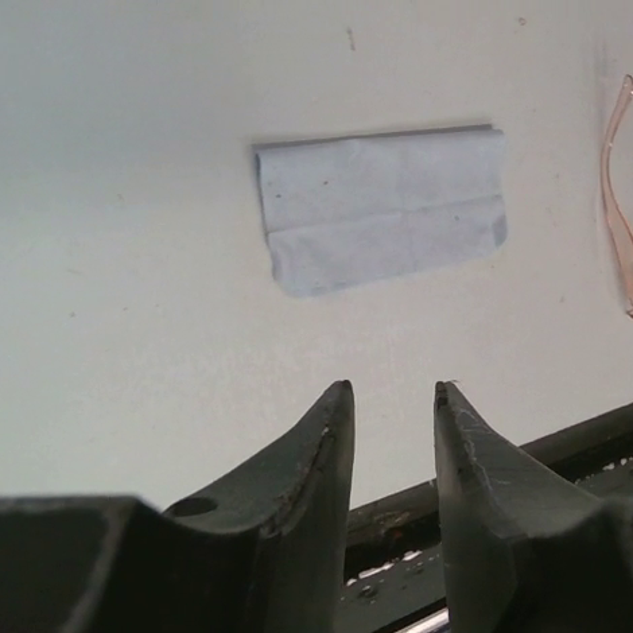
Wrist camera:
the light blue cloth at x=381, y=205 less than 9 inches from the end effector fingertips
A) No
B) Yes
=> B
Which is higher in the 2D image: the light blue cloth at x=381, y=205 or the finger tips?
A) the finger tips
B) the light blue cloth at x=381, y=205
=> B
